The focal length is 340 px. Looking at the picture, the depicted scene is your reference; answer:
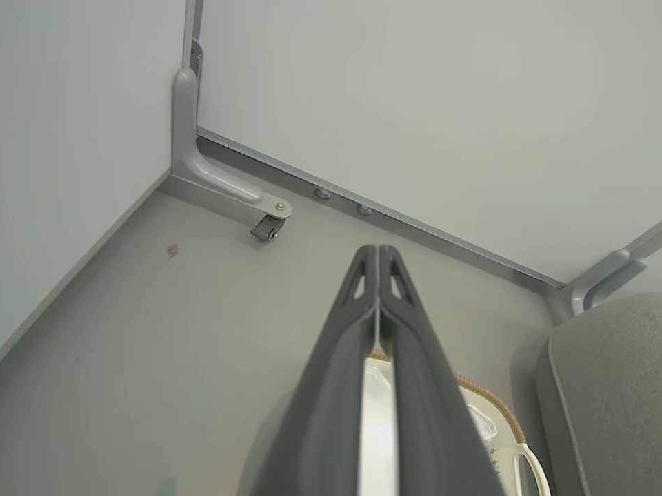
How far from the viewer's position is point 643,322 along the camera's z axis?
449 millimetres

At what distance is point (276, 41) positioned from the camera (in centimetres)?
54.0

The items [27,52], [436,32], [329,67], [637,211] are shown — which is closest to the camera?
[27,52]

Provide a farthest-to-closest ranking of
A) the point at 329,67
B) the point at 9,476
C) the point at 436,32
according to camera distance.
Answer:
the point at 329,67, the point at 436,32, the point at 9,476

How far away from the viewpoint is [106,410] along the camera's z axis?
432mm

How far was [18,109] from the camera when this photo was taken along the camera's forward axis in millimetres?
266

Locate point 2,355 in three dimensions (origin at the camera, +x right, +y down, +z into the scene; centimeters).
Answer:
(-33.5, 11.0, 36.4)

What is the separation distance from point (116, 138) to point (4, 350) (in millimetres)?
252

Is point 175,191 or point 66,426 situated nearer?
point 66,426

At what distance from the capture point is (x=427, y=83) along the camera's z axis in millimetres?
540

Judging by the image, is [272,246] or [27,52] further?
[272,246]

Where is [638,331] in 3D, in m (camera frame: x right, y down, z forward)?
(0.458, 0.126, 0.448)

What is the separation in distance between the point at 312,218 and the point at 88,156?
1.444 feet

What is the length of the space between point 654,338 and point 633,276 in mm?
427

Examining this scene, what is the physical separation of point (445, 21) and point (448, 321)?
0.553 meters

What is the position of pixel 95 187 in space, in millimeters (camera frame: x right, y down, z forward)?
(-270, -70, 408)

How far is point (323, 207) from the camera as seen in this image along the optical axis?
2.578 feet

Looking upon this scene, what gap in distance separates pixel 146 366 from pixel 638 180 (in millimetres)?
901

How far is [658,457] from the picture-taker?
0.363 m

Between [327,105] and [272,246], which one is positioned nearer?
[327,105]

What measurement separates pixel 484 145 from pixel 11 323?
2.321ft

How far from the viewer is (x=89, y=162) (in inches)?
14.96

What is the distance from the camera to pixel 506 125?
562 millimetres
